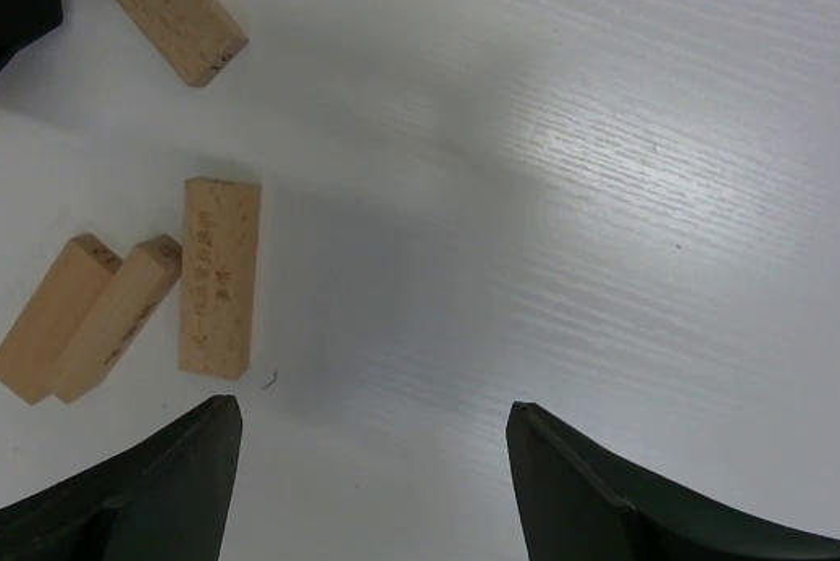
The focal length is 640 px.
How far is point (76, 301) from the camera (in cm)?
24.7
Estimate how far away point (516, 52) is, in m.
0.210
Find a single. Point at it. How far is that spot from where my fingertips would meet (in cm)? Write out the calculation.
Where the fingertips would meet: at (368, 420), depth: about 14.9 cm
Single: at (220, 275), depth: about 23.6 cm
Ahead = object depth - fingertip depth = 23.6 - 14.9 = 8.7 cm
Right of the fingertips: about -5.6 cm
Down from the fingertips: about -4.1 cm
Straight-line distance = sqrt(ahead^2 + right^2 + down^2) = sqrt(8.7^2 + (-5.6)^2 + (-4.1)^2) = 11.1 cm
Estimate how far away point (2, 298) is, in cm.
26.8
